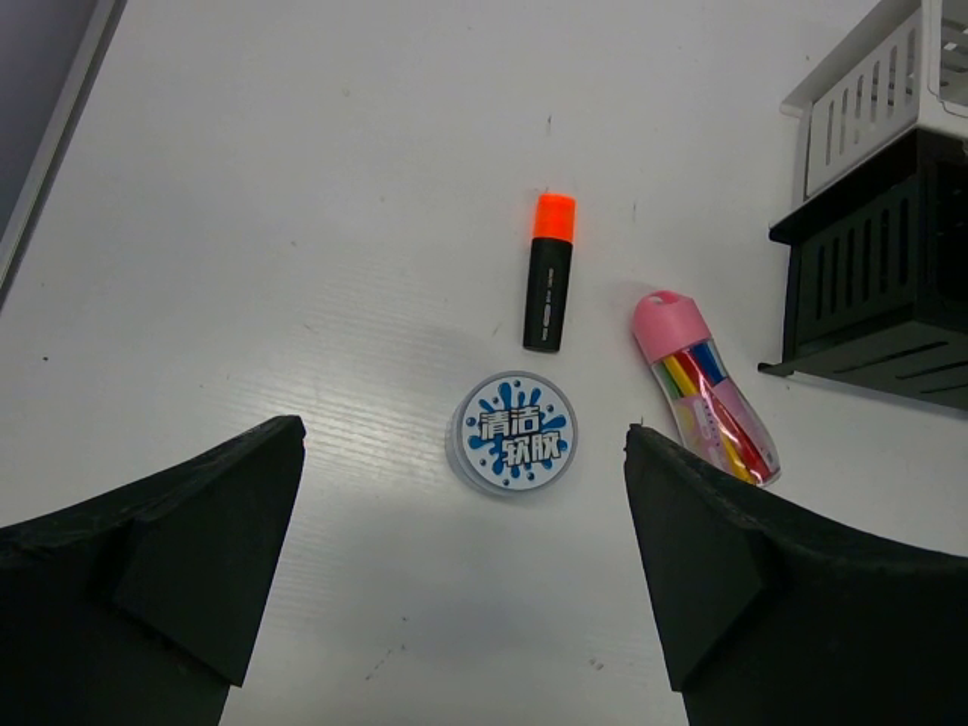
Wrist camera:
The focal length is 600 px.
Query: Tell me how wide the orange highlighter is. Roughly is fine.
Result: 25 mm
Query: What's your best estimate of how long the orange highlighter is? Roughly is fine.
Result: 106 mm
